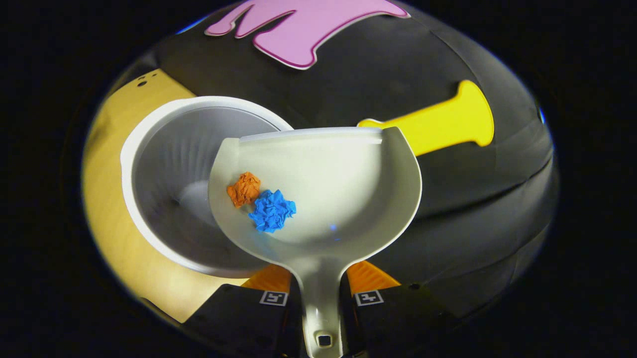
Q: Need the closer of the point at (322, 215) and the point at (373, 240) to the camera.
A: The point at (373, 240).
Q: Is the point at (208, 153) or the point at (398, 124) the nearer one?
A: The point at (208, 153).
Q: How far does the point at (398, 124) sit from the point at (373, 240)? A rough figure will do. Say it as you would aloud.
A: Twenty centimetres.
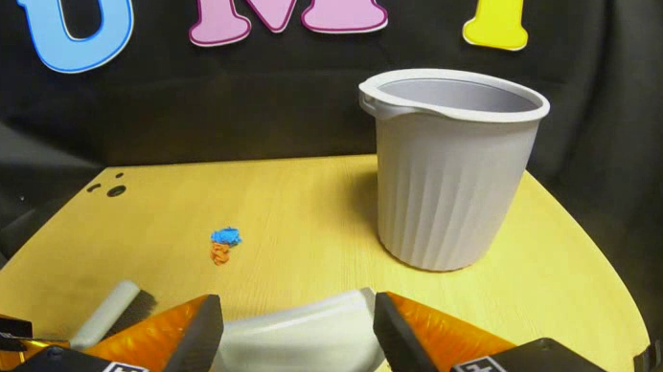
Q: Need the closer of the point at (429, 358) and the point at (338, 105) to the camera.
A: The point at (429, 358).
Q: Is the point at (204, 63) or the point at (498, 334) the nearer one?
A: The point at (498, 334).
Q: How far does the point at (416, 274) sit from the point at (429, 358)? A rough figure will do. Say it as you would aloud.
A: Thirty-one centimetres.
